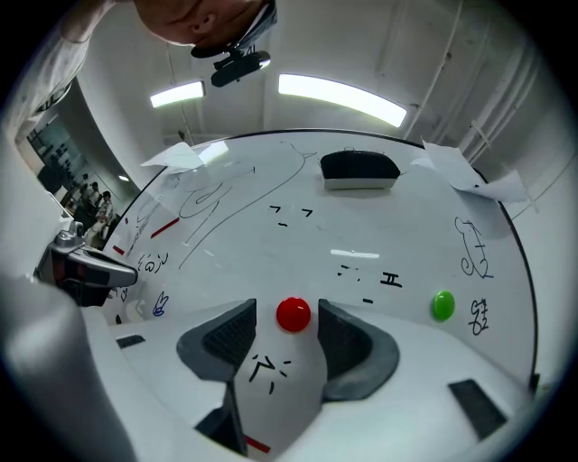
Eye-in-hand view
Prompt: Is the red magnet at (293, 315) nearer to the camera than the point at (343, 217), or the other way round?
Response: Going with the red magnet at (293, 315).

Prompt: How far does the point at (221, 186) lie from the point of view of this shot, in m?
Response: I'd estimate 0.247 metres.

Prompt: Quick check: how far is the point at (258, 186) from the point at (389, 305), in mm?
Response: Looks like 241 millimetres.

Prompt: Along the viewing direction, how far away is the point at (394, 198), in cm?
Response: Estimated at 16.8 centimetres.

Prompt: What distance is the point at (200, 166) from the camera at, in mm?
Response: 334 millimetres from the camera.

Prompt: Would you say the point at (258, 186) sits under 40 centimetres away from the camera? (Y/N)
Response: Y

